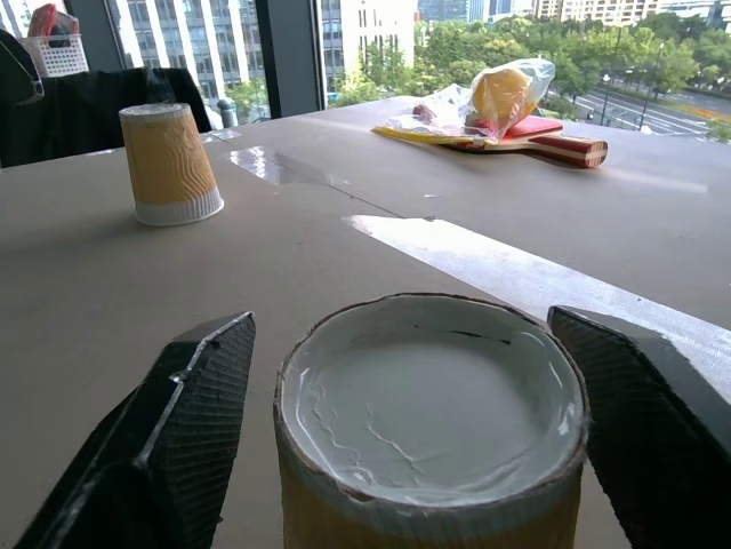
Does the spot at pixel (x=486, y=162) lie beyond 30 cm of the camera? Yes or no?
Yes

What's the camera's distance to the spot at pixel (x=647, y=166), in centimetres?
44.6 cm

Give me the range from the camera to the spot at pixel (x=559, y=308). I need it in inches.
3.6 in

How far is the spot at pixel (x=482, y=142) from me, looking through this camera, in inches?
19.3 in

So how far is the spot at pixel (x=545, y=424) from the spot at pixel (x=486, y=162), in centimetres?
45.2 cm

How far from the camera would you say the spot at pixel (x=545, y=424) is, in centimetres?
6.8 cm

